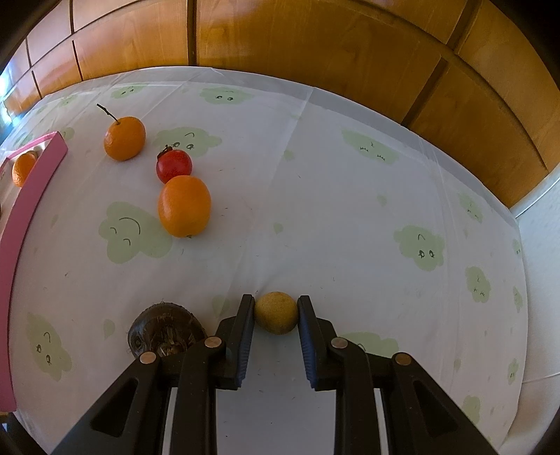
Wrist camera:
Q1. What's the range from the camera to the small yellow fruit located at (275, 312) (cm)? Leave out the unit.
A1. 10.4

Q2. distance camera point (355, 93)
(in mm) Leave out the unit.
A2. 254

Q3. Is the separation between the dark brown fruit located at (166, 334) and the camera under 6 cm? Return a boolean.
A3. False

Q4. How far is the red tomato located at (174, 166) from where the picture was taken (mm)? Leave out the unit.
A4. 132

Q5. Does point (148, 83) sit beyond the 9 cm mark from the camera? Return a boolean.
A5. True

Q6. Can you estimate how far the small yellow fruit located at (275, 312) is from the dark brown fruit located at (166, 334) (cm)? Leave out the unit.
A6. 5.6

